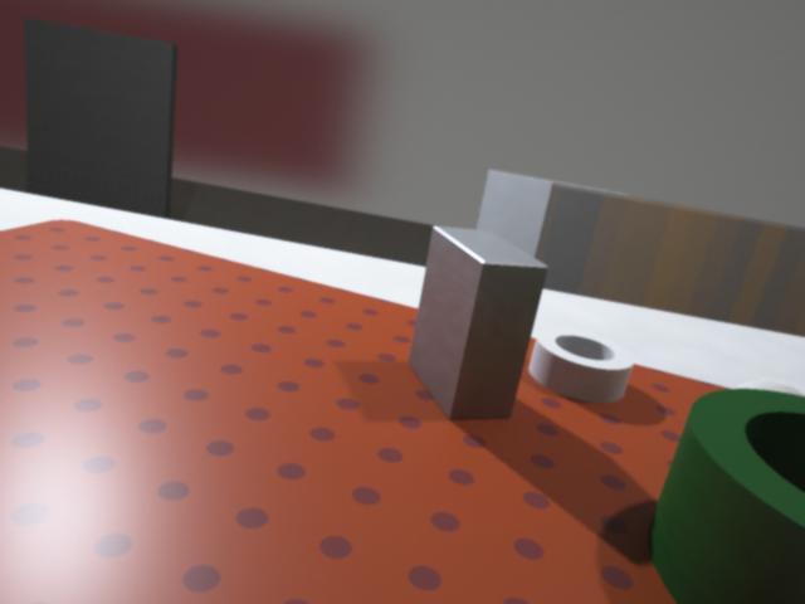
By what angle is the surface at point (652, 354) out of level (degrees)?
0

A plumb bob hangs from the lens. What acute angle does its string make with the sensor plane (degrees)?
19

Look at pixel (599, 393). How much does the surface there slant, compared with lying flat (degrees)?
90

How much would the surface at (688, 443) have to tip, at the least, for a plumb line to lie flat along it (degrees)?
1

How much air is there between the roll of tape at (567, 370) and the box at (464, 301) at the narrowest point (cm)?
3.5

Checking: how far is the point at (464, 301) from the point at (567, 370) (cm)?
8.3

